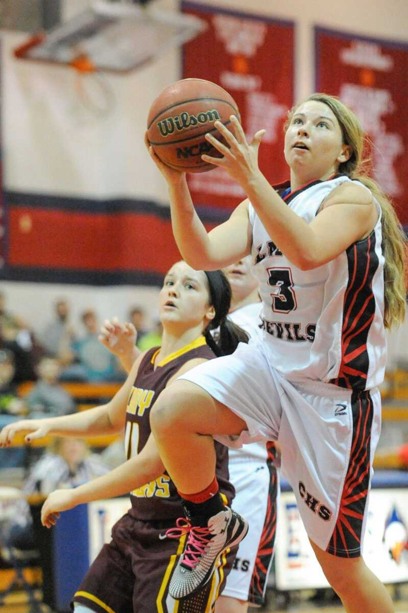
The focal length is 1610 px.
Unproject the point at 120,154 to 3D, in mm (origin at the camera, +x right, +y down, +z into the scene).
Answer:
(-1305, -2366, 25071)

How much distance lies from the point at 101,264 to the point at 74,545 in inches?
609

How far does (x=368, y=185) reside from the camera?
576 centimetres

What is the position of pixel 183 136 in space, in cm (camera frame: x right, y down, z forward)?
(-6, -55, 516)

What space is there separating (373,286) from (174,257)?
2030cm

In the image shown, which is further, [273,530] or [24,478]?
[24,478]

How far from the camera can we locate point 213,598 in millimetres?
5601

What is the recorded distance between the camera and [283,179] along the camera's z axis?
82.4ft

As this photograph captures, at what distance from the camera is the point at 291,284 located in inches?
217

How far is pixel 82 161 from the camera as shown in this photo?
25.2 metres

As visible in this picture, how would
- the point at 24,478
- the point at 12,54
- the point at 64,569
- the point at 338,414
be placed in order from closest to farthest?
the point at 338,414
the point at 64,569
the point at 24,478
the point at 12,54

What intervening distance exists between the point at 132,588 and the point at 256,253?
51.1 inches

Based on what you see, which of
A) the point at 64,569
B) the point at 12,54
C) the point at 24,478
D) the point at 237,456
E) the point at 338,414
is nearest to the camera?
the point at 338,414

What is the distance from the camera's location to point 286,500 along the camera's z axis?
11.1 metres

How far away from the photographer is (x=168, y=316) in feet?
20.7

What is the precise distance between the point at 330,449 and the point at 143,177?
2008 centimetres

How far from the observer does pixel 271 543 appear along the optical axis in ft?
23.1

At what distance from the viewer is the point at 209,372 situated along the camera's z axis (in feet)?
17.6

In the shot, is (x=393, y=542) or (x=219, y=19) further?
(x=219, y=19)

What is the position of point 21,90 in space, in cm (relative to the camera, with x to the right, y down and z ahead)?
(-275, -326, 2430)

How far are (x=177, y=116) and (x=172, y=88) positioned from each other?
147 millimetres

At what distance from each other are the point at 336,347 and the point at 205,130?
0.86 meters

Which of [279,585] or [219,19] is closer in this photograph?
[279,585]
